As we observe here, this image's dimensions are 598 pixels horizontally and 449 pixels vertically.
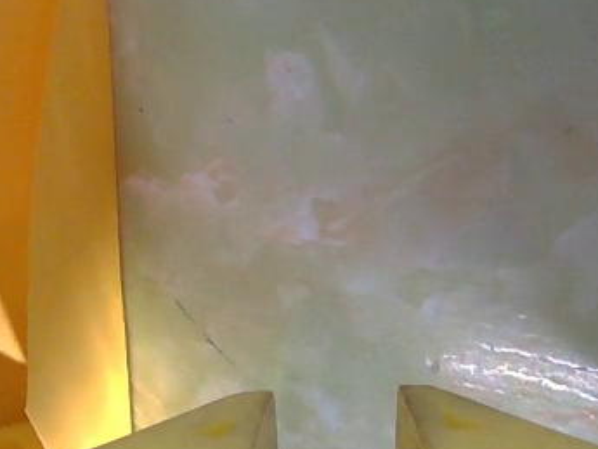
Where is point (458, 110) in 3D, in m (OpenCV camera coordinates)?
(0.025, -0.018, 0.103)

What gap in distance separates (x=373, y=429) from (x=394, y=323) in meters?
0.025

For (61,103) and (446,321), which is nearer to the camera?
(446,321)

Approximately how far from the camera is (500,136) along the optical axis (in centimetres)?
10.0

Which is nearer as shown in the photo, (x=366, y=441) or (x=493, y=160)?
(x=493, y=160)

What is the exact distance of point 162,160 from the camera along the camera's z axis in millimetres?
159

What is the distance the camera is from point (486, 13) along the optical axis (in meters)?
0.095

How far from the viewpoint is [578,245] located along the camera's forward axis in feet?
0.316

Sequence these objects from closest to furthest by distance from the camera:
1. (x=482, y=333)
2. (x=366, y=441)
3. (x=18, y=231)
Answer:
(x=482, y=333) → (x=366, y=441) → (x=18, y=231)

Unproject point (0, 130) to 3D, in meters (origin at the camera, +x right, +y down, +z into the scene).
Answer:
(-0.068, -0.022, 0.155)

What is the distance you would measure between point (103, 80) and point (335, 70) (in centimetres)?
7.1

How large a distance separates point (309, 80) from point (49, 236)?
0.250 ft

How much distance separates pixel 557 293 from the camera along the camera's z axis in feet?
0.331

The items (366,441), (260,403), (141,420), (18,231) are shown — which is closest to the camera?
(260,403)

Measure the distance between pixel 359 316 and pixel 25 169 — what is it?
0.087 m

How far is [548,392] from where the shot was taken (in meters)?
0.107

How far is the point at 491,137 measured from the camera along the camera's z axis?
0.101 meters

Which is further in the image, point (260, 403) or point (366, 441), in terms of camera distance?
point (366, 441)

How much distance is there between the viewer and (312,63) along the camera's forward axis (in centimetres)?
12.0

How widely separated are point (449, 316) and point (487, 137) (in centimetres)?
3.2

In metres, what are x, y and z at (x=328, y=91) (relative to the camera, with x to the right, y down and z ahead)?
(0.005, -0.024, 0.120)

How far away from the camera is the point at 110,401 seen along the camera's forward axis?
189 mm

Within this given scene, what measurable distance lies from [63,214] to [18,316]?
2.9cm
